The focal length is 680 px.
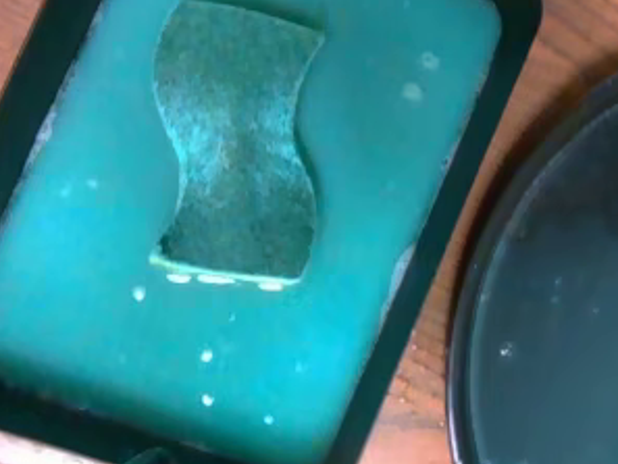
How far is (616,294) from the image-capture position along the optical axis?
1.103 ft

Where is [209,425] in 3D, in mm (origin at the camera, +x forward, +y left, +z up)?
(330, 45, -91)

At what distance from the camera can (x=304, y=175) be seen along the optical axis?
31.6 cm

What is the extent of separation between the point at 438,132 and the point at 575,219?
0.086 metres

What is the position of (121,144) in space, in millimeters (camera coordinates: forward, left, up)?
(327, 81, 39)

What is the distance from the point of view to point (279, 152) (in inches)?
12.26

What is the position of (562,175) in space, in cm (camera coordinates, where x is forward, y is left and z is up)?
(33.1, -13.0, 2.9)

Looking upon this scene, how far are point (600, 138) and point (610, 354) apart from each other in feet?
0.379

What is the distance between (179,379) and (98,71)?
0.469ft

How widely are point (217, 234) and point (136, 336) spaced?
0.065m

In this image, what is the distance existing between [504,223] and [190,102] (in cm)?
15.6

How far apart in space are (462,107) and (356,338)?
0.410ft

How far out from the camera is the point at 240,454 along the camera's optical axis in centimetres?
33.1

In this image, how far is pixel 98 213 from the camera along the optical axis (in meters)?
0.327

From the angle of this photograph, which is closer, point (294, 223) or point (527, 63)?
point (294, 223)

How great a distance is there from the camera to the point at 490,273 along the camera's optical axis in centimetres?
32.8

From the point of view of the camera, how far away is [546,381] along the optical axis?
337mm

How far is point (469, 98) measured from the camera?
329mm

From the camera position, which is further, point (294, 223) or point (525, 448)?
point (525, 448)

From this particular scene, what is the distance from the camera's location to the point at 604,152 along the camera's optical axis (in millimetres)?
332
